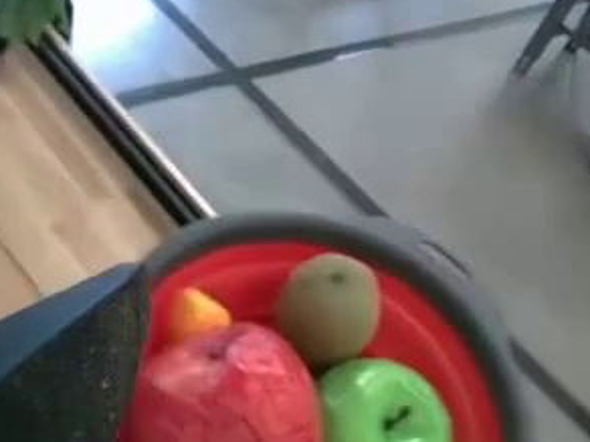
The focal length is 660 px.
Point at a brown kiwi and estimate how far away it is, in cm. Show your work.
Pixel: (330, 299)
Endpoints: (328, 255), (328, 366)
Apparent size = 366 - 255 = 111 px
Real size ≈ 5.3 cm
Depth = focal length · real size / apparent size = 660 · 5.3 / 111 = 31.5 cm
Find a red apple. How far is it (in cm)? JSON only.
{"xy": [221, 430], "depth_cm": 22.8}
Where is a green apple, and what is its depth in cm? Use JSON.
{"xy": [388, 426], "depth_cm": 29.1}
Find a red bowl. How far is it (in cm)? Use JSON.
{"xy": [239, 271], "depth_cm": 34.1}
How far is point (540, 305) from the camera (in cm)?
198.8
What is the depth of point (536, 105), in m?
2.868
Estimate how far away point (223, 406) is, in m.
0.231
